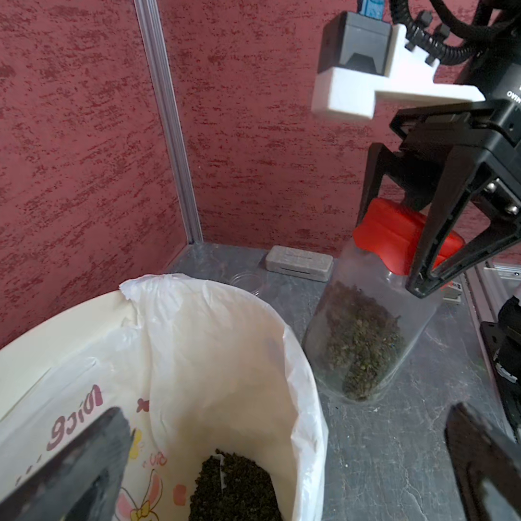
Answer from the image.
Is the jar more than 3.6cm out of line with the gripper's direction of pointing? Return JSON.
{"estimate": true}
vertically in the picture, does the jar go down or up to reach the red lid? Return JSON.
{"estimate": "up"}
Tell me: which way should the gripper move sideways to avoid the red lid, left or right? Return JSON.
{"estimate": "left"}
